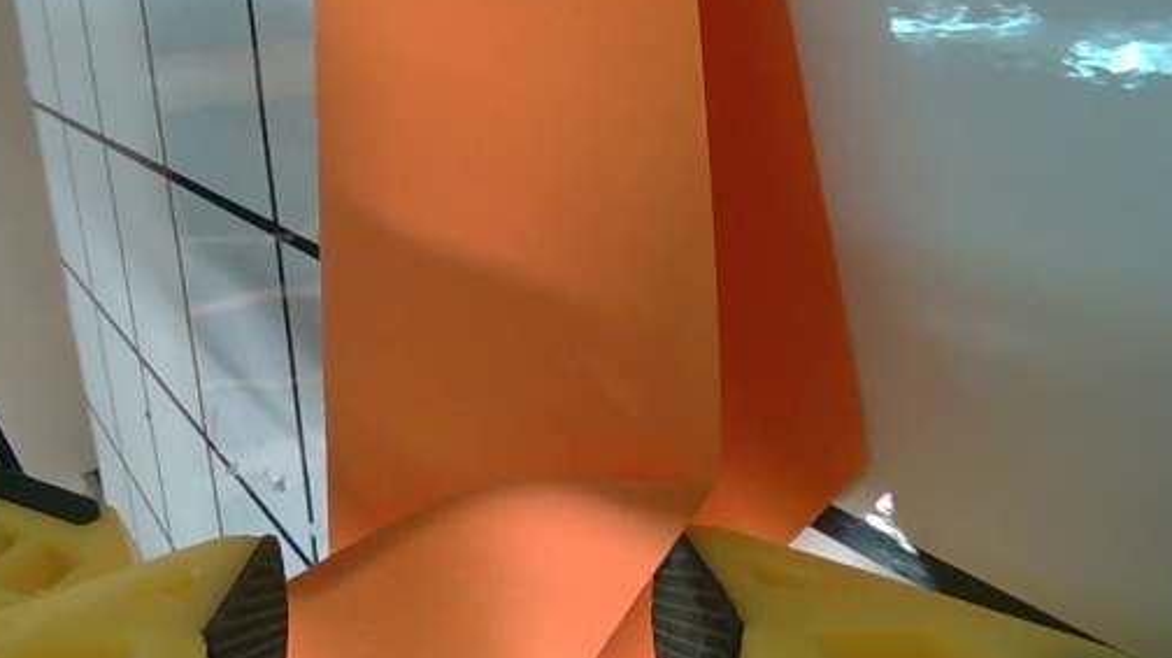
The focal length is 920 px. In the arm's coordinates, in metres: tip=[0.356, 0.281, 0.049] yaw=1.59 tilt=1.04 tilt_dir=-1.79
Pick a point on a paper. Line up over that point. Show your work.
Paper: pixel (522, 208)
Spot straight below the gripper: (683, 495)
Error right in the picture ≈ -0.031 m
Error up in the picture ≈ 0.029 m
Picture right, in the arm's axes = (cos(yaw), sin(yaw)) = (cos(1.59), sin(1.59)) = (-0.019, 1.000)
Picture up, in the arm's axes = (-sin(yaw), cos(yaw)) = (-1.000, -0.019)
Move = error right × picture right + error up × picture up = -0.031 × (-0.019, 1.000) + 0.029 × (-1.000, -0.019) = (-0.028, -0.032) m
New position = tip + move = (0.356, 0.281) + (-0.028, -0.032) = (0.328, 0.249) m
Distance to move = √((-0.028)² + (-0.032)²) = 0.043 m
Lined up before moving (within 0.02 m)? 0.043 ≥ 0.02, so no
